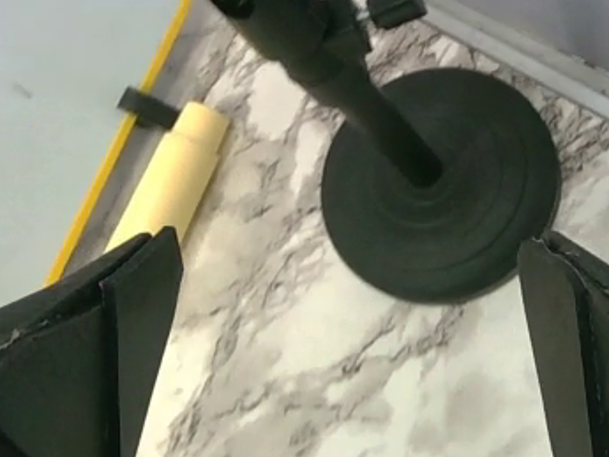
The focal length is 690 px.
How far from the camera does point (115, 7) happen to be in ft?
1.235

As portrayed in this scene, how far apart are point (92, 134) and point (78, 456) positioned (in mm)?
294

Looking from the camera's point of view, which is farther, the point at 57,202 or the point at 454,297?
the point at 57,202

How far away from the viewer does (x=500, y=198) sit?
293mm

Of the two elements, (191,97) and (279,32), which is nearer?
(279,32)

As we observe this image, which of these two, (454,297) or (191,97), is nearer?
(454,297)

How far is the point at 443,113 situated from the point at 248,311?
0.447 feet

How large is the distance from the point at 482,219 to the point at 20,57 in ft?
0.810

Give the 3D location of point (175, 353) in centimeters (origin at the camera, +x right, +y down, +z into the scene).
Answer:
(-6.4, 6.2, 36.4)

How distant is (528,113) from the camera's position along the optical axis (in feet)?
0.974

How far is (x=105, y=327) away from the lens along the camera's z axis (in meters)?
0.118

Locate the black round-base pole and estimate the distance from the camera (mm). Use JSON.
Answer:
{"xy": [440, 182], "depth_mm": 304}

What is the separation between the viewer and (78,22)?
371 millimetres

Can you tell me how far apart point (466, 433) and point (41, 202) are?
0.241 m

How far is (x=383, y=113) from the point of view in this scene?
24.5cm

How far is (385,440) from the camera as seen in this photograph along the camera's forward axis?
30.4 cm

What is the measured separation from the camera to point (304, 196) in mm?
354

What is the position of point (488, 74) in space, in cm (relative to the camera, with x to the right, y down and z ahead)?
(8.5, -7.1, 31.0)
